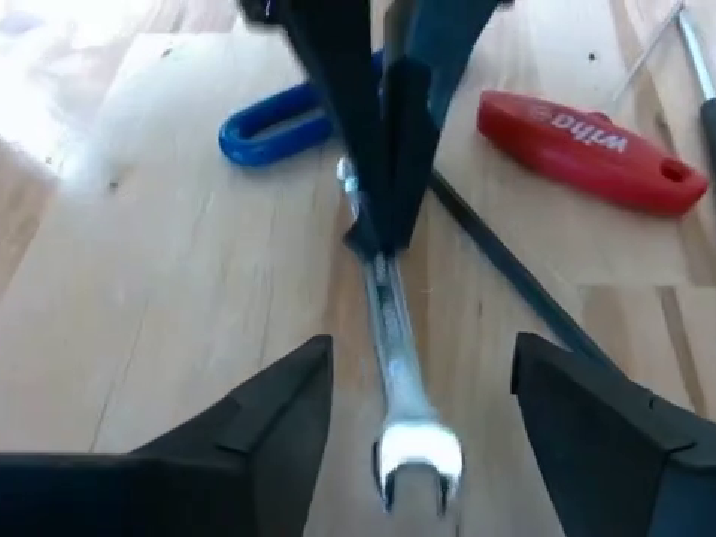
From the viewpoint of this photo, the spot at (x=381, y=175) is 0.13m away.
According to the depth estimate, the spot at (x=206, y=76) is 0.19m from the camera.
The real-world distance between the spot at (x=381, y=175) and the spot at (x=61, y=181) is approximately 0.11m.
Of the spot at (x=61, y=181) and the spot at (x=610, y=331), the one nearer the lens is the spot at (x=610, y=331).
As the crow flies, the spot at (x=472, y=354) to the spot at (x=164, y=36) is 0.18m.
